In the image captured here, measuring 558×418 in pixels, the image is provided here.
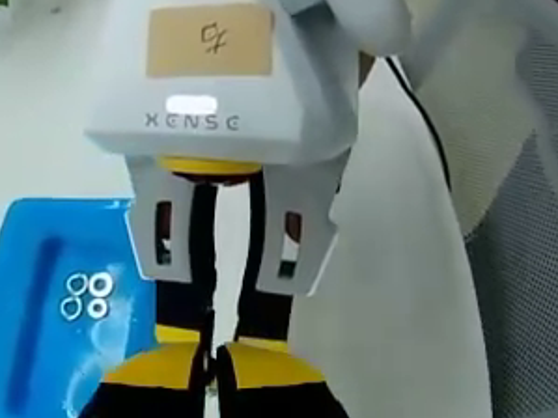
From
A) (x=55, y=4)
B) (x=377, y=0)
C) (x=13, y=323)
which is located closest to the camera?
(x=377, y=0)

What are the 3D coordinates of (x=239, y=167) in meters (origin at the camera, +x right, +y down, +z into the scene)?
(-0.009, -0.009, 0.089)

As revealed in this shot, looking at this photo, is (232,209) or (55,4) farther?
(55,4)

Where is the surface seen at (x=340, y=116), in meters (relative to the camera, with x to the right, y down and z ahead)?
(0.015, -0.021, 0.091)

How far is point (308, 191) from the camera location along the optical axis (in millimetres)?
147

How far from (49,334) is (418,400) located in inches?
10.49

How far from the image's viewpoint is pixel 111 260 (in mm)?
283

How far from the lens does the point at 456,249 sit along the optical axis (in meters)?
0.298

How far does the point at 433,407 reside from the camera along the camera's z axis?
0.764ft

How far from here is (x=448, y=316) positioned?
26.9 centimetres

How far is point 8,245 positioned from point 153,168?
0.580ft

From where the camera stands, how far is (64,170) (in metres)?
0.330

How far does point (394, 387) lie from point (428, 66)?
33.4 centimetres

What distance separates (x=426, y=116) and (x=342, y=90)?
0.319 m

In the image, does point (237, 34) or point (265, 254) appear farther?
point (265, 254)

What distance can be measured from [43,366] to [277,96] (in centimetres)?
26.9

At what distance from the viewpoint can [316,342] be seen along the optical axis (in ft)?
0.851

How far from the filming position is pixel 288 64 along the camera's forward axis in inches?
2.91

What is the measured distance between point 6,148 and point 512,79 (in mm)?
532

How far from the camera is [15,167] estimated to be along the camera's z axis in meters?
0.331

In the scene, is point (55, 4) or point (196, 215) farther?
point (55, 4)

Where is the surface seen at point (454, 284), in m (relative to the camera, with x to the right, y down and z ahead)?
(0.137, 0.060, 0.281)

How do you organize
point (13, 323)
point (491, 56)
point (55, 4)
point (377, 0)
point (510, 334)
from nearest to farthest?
point (377, 0) → point (13, 323) → point (510, 334) → point (491, 56) → point (55, 4)
